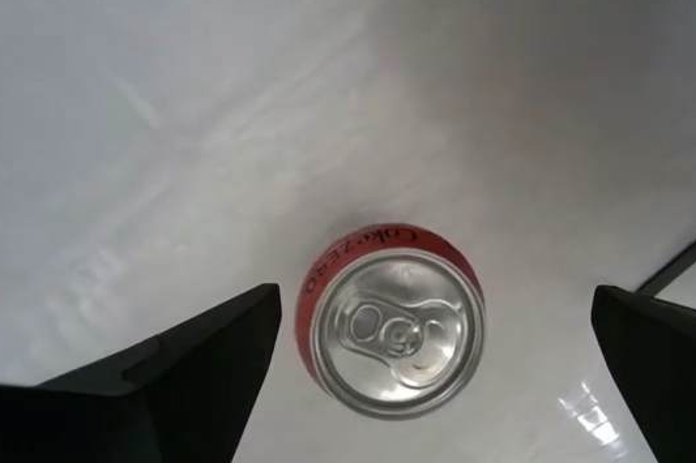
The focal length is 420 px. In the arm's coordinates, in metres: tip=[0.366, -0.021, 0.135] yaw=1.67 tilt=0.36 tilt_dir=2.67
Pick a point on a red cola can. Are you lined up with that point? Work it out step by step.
Red cola can: pixel (392, 312)
Where the gripper would land: (404, 293)
Gap right in the image ≈ -0.004 m
Gap up in the image ≈ -0.006 m
Image right, in the arm's axes = (cos(yaw), sin(yaw)) = (cos(1.67), sin(1.67)) = (-0.099, 0.995)
Image up, in the arm's axes = (-sin(yaw), cos(yaw)) = (-0.995, -0.099)
Move = gap right · image right + gap up · image up = -0.004 · (-0.099, 0.995) + (-0.006) · (-0.995, -0.099) = (0.006, -0.003) m
Goal = tip + move = (0.366, -0.021) + (0.006, -0.003) = (0.372, -0.024) m
Distance to move = √(0.006² + (-0.003)²) = 0.007 m
Lined up (within 0.02 m)? 0.007 < 0.02, so yes
